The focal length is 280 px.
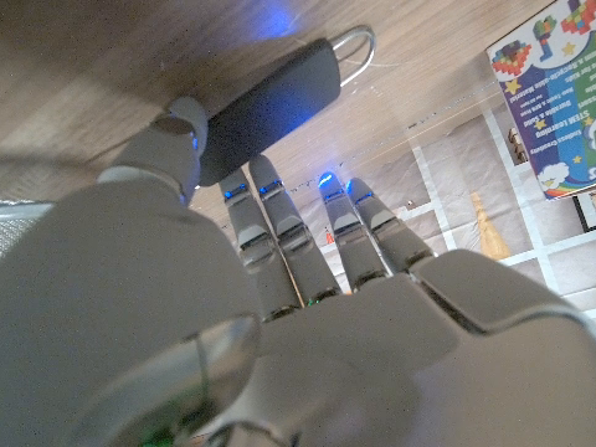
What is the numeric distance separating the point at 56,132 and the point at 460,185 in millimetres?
661

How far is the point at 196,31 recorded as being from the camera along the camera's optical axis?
97 millimetres

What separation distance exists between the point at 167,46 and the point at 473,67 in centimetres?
27.3

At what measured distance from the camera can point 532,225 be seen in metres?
0.545

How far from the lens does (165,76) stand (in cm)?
11.1

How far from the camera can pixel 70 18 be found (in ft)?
0.258

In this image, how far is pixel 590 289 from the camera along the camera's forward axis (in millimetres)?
515

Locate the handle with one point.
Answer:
(271,106)

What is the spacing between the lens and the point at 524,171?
0.549 metres

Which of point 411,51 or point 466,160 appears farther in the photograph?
point 466,160

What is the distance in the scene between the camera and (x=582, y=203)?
519 mm

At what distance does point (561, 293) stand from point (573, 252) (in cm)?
8.1

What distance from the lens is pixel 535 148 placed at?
0.213 meters

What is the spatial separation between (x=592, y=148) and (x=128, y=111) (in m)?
0.298

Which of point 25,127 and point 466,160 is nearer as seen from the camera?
point 25,127

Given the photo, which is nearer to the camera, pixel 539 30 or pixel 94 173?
pixel 94 173

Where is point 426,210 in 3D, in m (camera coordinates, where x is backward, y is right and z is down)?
(-0.619, 0.298, -0.027)

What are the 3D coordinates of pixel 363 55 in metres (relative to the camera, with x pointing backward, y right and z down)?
(-0.153, 0.037, -0.085)
